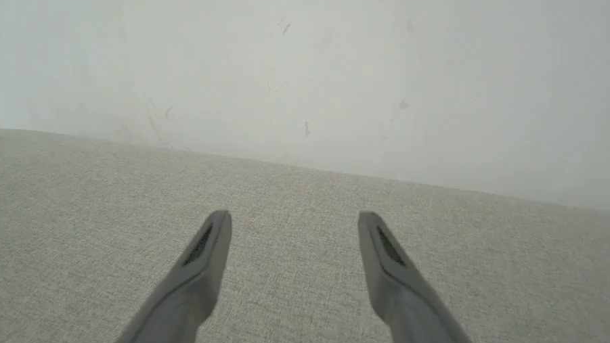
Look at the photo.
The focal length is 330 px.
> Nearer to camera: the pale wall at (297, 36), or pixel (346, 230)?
Pixel (346, 230)
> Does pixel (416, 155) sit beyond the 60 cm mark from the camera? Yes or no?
No
